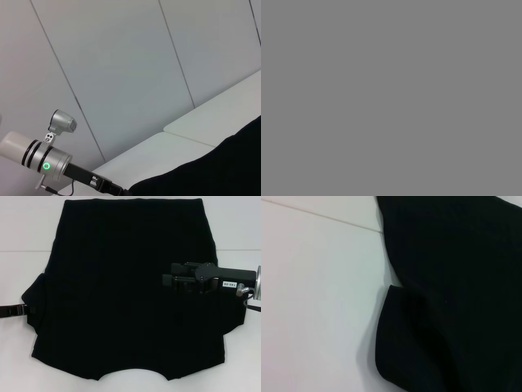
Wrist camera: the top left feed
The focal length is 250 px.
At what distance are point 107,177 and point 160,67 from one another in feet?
1.38

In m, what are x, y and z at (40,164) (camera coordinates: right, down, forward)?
(-0.165, 0.116, 0.443)

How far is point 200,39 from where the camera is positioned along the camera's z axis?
3.037ft

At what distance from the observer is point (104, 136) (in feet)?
2.74

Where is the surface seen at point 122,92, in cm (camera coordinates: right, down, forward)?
(-3.5, -2.2, 83.9)

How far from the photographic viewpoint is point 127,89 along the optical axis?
845mm

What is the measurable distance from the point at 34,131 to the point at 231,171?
1.833 feet

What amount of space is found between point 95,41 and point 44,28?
0.15m

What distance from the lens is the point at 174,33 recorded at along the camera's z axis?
0.88 m

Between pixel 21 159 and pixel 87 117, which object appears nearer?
pixel 21 159

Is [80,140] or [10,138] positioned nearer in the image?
[10,138]

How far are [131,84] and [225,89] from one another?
408 millimetres

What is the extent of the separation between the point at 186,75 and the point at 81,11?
1.417ft

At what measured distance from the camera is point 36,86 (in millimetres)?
738

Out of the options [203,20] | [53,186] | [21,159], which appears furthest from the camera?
[203,20]

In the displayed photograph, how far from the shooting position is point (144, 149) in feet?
2.50

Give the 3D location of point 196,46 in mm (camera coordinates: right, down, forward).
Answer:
(236, -197, 924)

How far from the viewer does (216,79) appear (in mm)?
978

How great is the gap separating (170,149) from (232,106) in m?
0.28

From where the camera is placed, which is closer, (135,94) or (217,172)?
(217,172)

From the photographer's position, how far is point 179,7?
2.879 ft

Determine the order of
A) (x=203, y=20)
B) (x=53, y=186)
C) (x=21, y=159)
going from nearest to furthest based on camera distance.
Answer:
(x=21, y=159) → (x=53, y=186) → (x=203, y=20)

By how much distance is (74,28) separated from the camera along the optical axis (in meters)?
0.76
